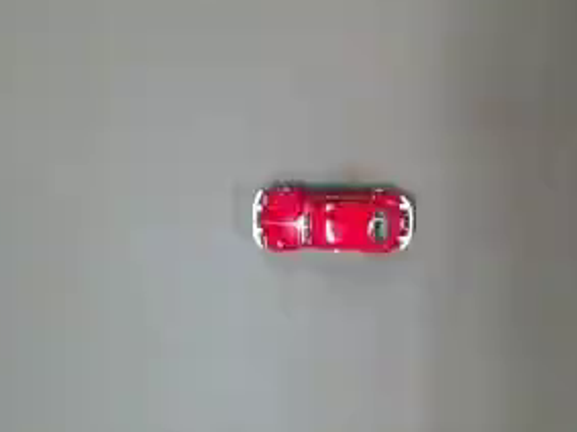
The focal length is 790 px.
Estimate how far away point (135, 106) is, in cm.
58.2
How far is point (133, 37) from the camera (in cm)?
57.5
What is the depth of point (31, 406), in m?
0.613
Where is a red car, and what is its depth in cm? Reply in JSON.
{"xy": [296, 217], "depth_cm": 57.0}
